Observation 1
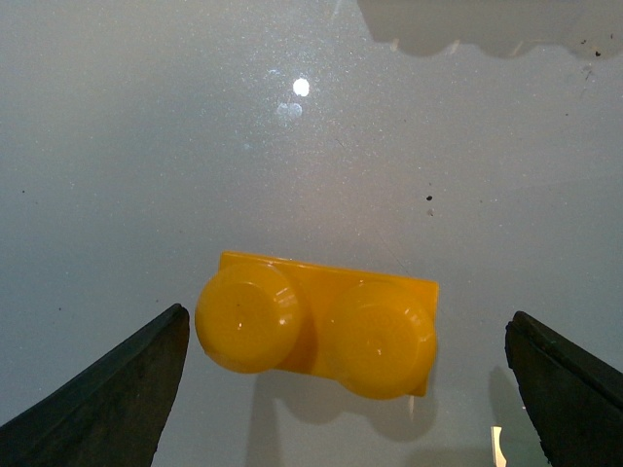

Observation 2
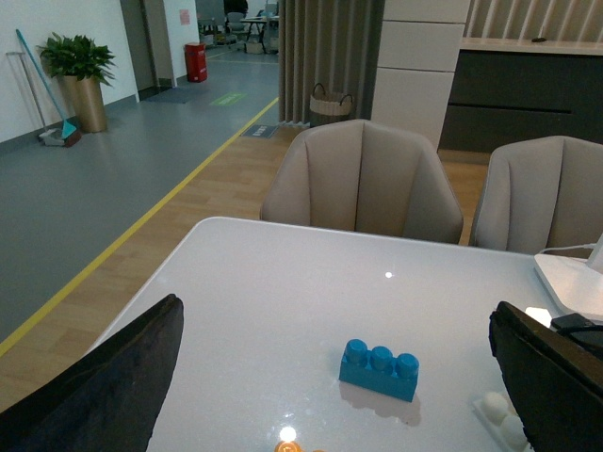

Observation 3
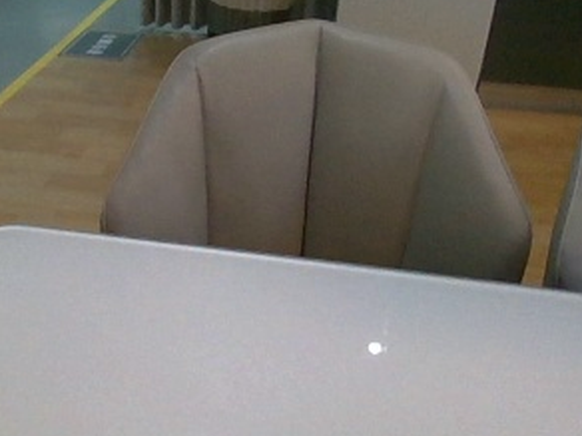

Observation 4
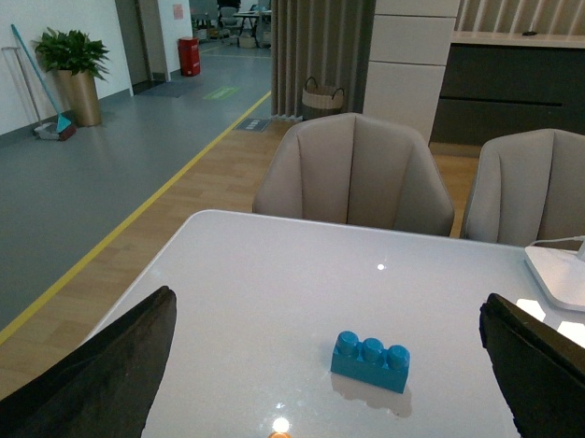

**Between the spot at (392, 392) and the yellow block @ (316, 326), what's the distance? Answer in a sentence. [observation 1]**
The segment joining the spot at (392, 392) and the yellow block @ (316, 326) has a length of 2.5 centimetres.

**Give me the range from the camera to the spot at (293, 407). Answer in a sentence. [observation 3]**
The photo places the spot at (293, 407) at a depth of 63.2 centimetres.

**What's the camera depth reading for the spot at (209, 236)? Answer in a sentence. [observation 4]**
In camera coordinates, the spot at (209, 236) has a depth of 78.3 centimetres.

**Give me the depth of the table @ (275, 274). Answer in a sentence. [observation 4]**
The range from the camera to the table @ (275, 274) is 67.9 centimetres.

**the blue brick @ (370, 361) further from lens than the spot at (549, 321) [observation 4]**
No

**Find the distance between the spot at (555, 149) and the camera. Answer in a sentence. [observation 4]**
Measured from the camera, the spot at (555, 149) is 78.3 centimetres away.

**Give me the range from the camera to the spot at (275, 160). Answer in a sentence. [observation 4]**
The distance from the camera to the spot at (275, 160) is 87.4 centimetres.

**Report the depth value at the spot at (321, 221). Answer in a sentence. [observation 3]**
The distance between the lens and the spot at (321, 221) is 89.9 centimetres.

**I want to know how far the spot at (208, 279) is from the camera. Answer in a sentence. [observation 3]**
The depth at the spot at (208, 279) is 80.3 centimetres.

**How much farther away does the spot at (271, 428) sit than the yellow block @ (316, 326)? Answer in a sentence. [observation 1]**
The front-to-back separation from the yellow block @ (316, 326) back to the spot at (271, 428) is 4.4 centimetres.

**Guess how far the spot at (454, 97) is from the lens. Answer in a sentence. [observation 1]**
Along the camera's viewing axis, the spot at (454, 97) is 14.9 centimetres out.

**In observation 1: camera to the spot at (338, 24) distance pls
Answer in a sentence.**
As far as I can tell, the spot at (338, 24) is 15.9 centimetres from the camera.

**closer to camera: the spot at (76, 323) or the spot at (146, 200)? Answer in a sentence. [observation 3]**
Of the two, the spot at (76, 323) and the spot at (146, 200), the one nearest the camera is the spot at (76, 323).

